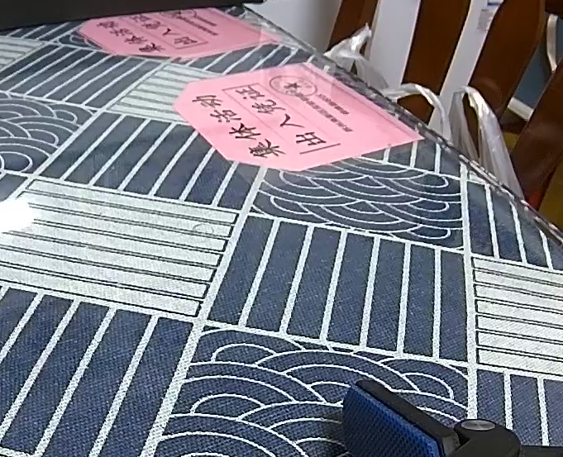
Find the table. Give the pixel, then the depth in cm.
x=133, y=251, 20.0 centimetres
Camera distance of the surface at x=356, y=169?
26.1 centimetres
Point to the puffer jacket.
I can't tell, because I don't see any puffer jacket.
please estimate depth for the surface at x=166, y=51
34.1 centimetres
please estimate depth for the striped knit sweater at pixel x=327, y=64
I can't answer that: there isn't a striped knit sweater in the photo.
